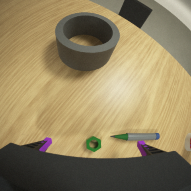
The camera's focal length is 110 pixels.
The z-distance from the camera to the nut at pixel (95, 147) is 14cm.
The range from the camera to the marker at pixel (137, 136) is 14cm.
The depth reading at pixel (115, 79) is 18cm.
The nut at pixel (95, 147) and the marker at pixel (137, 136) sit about 6cm from each other.
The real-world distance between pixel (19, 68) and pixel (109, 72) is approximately 16cm.
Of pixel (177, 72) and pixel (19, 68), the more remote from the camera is pixel (177, 72).
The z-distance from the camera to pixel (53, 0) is 23cm.
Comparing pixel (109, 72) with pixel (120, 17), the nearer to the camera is pixel (109, 72).
